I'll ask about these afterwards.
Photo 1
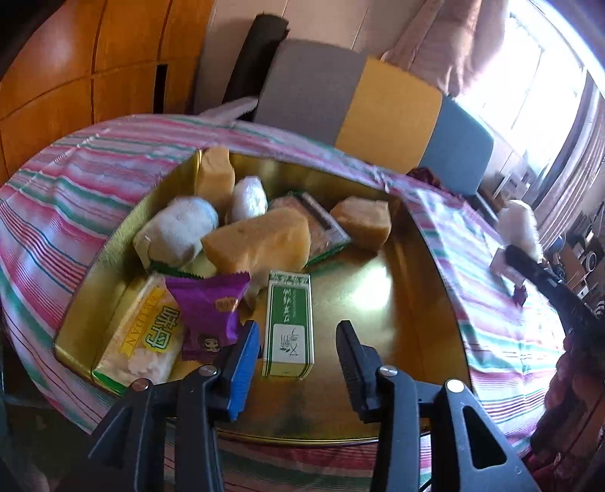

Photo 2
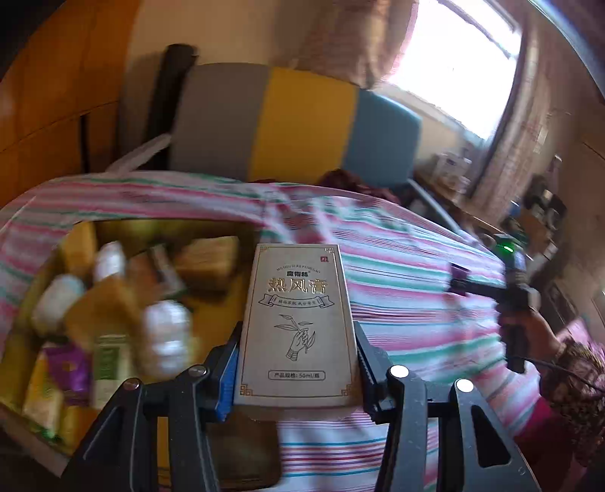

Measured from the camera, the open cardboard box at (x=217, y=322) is 23.3 cm away.
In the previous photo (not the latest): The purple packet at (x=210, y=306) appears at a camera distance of 13.0 cm.
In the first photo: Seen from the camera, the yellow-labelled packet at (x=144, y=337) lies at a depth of 12.0 cm.
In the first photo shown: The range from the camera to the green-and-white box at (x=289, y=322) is 14.5 cm.
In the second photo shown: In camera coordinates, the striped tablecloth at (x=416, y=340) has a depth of 27.6 cm.
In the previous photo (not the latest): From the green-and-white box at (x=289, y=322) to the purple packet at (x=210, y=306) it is 5.0 cm.
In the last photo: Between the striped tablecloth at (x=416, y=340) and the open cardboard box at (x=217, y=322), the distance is 25.5 cm.
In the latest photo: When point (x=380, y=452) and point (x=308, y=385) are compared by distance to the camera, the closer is point (x=308, y=385).
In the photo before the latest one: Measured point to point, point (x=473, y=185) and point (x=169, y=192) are 124.3 cm apart.
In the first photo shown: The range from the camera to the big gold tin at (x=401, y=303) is 22.7 cm.
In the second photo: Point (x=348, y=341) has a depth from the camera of 9.7 cm.
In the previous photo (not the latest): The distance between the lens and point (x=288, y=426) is 13.0 cm.
